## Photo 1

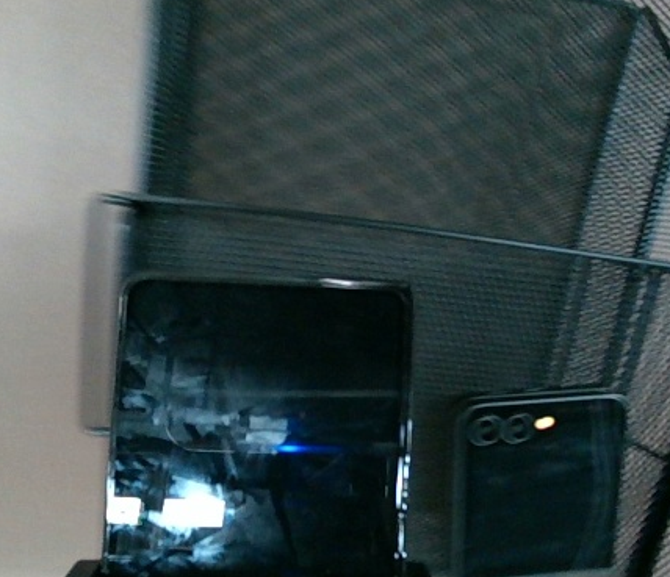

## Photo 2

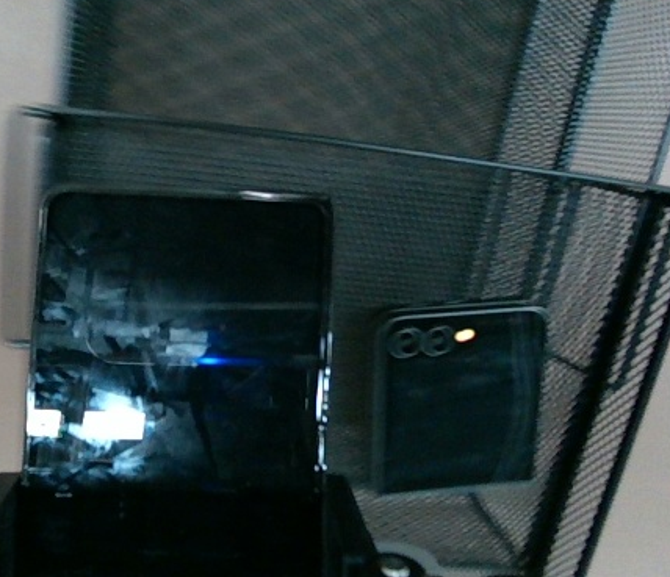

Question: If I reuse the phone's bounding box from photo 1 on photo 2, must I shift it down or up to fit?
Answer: Up.

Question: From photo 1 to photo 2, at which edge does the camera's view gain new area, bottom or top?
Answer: Bottom.

